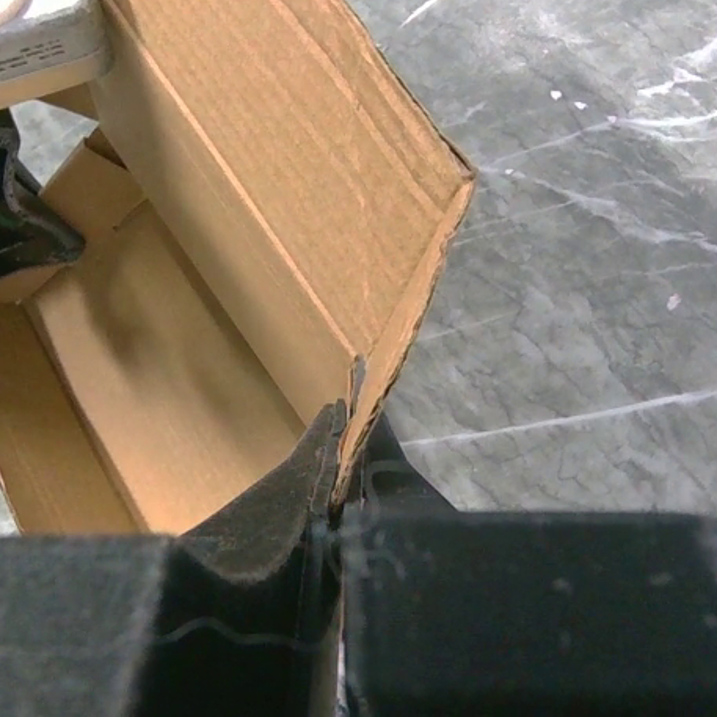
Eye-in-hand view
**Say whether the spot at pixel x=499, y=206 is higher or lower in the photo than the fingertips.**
Higher

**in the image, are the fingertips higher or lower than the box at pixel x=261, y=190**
Lower

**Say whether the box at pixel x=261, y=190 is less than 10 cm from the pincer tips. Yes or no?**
Yes

